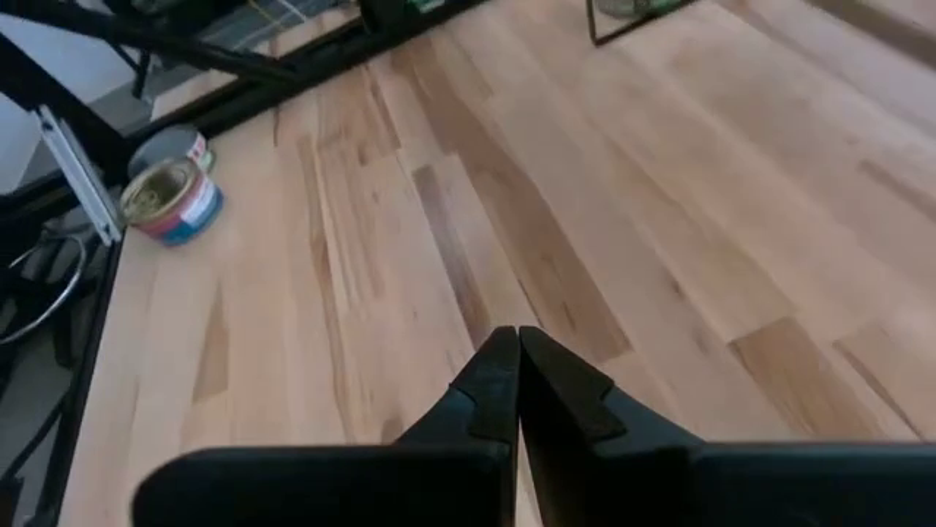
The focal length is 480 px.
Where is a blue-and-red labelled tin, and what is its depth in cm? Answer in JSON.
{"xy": [170, 199], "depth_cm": 45.1}
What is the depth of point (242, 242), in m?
0.437
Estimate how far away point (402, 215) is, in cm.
39.1
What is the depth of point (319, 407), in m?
0.313
